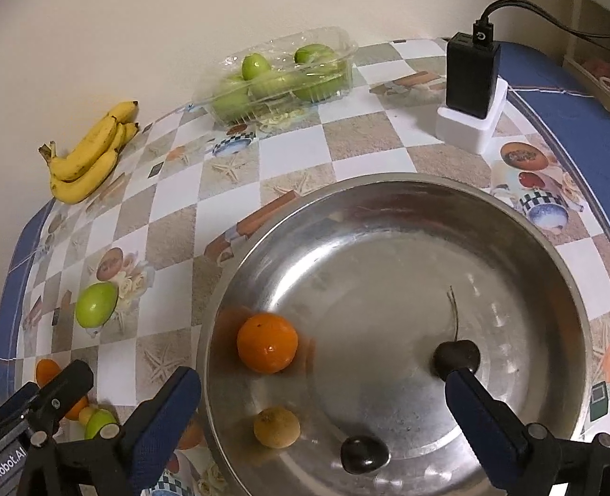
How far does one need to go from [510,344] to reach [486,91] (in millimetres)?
184

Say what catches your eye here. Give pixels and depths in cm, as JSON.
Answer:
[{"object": "small yellow fruit", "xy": [276, 427], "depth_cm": 13.6}, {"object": "steel bowl", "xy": [535, 255], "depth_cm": 13.4}, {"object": "dark plum", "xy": [364, 454], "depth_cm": 11.5}, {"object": "white block", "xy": [464, 130], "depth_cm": 20.3}, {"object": "stemmed cherry", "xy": [457, 356], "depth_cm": 12.8}]

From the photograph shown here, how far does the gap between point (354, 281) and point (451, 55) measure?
185 millimetres

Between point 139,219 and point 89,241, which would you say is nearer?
point 139,219

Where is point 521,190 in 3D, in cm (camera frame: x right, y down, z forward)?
(17.2, -5.3, 18.3)

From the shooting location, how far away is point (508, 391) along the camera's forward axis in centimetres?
12.4

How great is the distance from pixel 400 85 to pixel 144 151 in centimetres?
36.1

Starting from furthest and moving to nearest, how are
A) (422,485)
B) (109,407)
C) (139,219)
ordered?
1. (139,219)
2. (109,407)
3. (422,485)

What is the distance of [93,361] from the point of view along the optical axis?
0.222 meters

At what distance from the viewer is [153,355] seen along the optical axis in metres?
0.204

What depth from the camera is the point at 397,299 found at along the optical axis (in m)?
0.172

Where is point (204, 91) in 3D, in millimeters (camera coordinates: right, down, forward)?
(-123, -193, 303)

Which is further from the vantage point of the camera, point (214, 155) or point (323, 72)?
point (214, 155)

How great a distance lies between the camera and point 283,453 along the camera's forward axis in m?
0.140

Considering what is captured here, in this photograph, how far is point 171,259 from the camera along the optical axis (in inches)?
9.63

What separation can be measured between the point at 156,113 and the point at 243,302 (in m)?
0.421

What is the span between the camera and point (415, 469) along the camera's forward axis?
0.119 metres

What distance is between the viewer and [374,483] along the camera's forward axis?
4.75 inches
